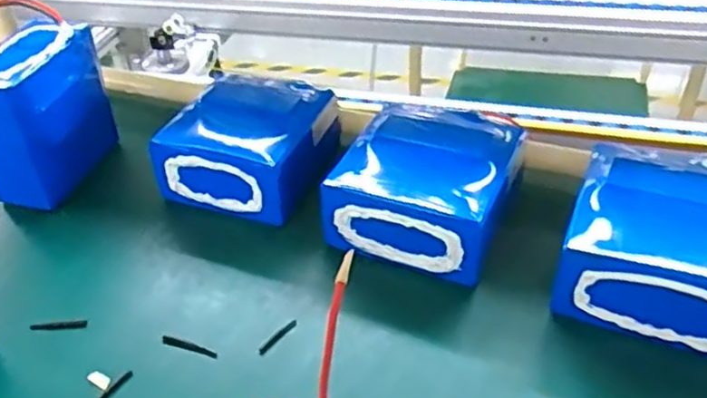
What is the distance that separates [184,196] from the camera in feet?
2.272

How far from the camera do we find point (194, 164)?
66.3cm

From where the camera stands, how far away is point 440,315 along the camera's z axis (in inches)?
23.12

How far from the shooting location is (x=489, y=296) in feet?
1.951

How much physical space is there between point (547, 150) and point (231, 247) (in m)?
0.310

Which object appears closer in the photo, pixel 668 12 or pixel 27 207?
pixel 27 207

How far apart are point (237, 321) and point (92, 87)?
308 mm

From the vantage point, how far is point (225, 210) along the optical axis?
681mm

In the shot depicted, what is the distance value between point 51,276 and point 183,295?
13.7cm

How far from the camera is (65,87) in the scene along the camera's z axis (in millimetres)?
659

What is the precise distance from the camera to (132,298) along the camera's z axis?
612 millimetres

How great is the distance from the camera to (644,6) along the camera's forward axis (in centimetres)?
130.6

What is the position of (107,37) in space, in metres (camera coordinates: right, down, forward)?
(-0.590, -0.385, 1.608)

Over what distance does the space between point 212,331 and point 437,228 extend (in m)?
0.207

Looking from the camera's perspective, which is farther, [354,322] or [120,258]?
[120,258]

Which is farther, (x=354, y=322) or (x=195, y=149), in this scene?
(x=195, y=149)

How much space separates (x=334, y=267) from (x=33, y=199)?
1.070ft

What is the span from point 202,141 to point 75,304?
194 mm

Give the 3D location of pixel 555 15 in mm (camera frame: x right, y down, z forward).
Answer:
(368, -340, 1345)

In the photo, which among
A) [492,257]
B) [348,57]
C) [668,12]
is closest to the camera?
[492,257]

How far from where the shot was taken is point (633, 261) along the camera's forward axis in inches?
20.37

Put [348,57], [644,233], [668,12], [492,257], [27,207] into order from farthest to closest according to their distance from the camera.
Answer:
[348,57] > [668,12] > [27,207] > [492,257] > [644,233]

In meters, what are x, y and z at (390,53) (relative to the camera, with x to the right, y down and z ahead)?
(0.121, -0.518, 2.518)
